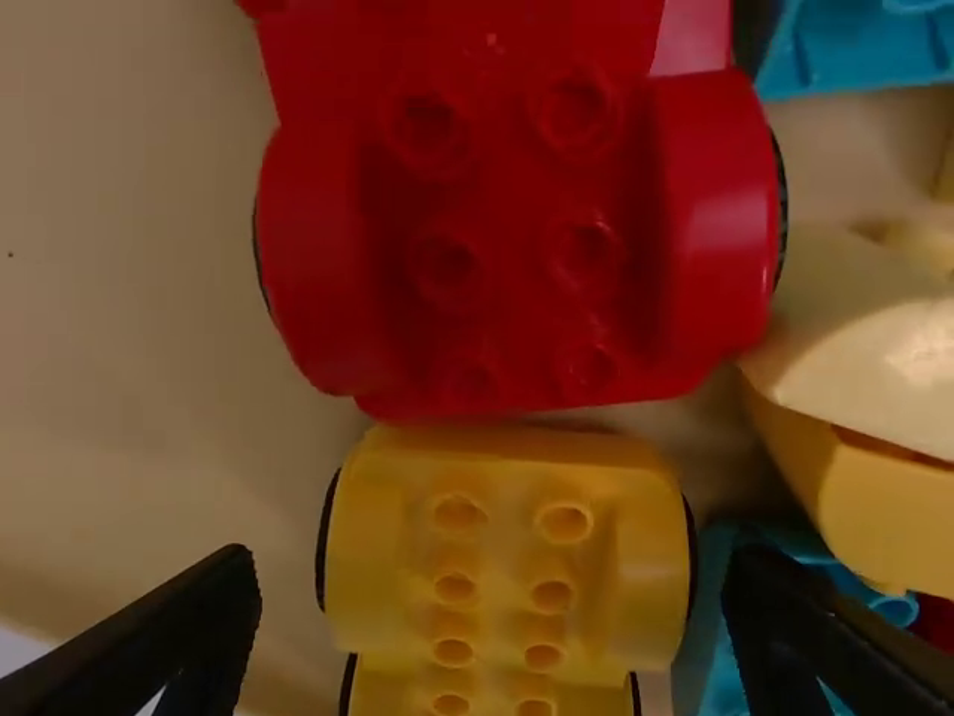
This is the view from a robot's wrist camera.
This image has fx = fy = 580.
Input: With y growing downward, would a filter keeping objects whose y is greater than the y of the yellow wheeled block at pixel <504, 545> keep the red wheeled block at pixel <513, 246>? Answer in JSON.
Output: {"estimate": "no"}
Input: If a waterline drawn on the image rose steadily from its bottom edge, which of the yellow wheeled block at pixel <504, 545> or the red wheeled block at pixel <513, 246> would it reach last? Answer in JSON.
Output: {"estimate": "the red wheeled block"}
